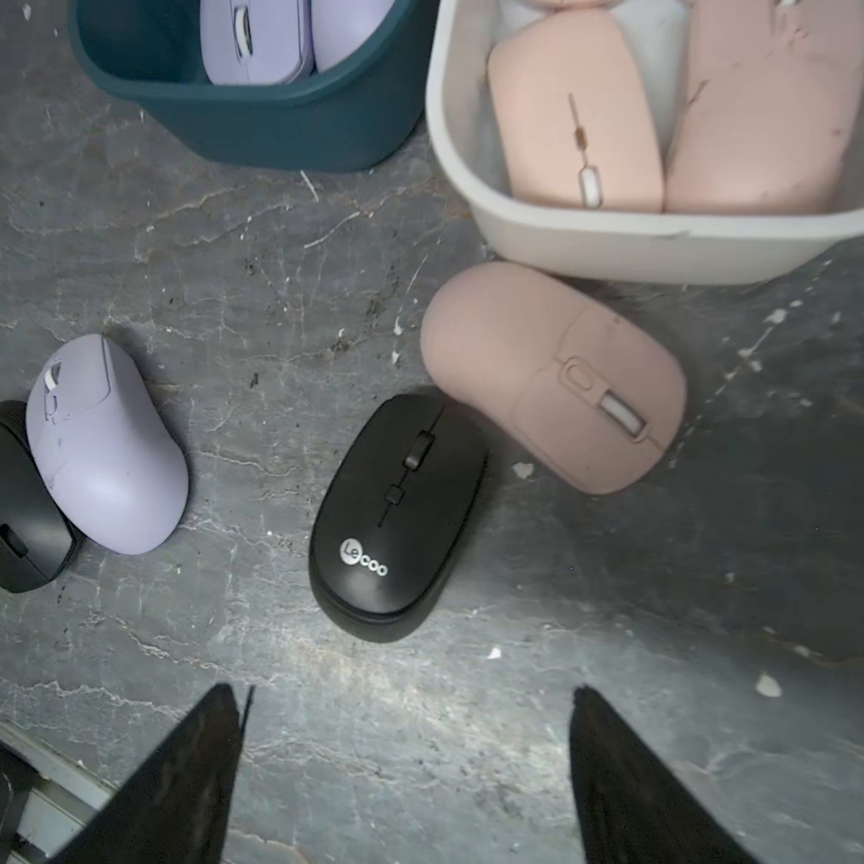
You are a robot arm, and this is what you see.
Q: If the black mouse @ (399, 496) and the pale pink oval mouse @ (529, 352) traded places, would the pale pink oval mouse @ (529, 352) end up to the right or left of the black mouse @ (399, 496)?
A: Left
Q: Someone told to hand over the right one of the pale pink oval mouse @ (529, 352) and the black mouse @ (399, 496), as seen in this photo, gives the pale pink oval mouse @ (529, 352). Was that wrong?
A: No
